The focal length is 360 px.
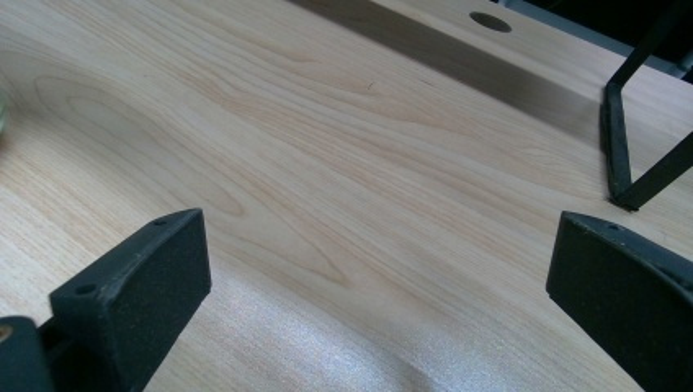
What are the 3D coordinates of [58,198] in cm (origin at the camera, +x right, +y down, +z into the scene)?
(-12.9, 0.1, 15.8)

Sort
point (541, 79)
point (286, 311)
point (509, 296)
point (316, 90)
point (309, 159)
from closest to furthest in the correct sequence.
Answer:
1. point (286, 311)
2. point (509, 296)
3. point (309, 159)
4. point (316, 90)
5. point (541, 79)

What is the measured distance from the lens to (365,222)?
7.46 inches

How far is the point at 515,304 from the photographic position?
0.17m

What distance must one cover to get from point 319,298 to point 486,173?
151 mm

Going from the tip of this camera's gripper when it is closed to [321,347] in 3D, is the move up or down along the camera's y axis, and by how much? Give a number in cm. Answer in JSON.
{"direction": "down", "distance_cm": 5.4}

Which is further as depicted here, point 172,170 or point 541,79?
point 541,79

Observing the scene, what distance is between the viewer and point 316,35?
328mm

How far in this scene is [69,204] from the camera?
0.16 m

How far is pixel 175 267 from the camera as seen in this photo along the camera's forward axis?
0.08 m

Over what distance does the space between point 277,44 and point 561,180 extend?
0.812 feet

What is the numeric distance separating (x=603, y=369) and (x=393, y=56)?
0.28 m

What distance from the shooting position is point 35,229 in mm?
147

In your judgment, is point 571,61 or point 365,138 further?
point 571,61

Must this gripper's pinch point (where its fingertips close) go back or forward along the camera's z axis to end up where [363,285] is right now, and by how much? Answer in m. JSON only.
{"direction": "forward", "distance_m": 0.052}

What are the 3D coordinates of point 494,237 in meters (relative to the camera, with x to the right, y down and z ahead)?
(0.085, 0.024, 0.203)

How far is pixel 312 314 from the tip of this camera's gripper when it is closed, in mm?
61

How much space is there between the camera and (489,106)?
0.31 meters

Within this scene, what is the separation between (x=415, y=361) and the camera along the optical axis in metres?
0.14

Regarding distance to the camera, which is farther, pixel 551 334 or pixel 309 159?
pixel 309 159

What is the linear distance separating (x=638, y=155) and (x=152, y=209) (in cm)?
37.0

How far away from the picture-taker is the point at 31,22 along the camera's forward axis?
0.24 meters

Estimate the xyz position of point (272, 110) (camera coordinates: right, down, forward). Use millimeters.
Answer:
(-49, -57, 237)

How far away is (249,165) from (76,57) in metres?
0.14

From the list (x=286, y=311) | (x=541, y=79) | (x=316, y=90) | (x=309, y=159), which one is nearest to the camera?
(x=286, y=311)

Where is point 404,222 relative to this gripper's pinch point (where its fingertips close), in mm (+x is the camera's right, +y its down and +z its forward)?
(23, 8, 84)

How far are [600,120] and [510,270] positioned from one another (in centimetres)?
24.1
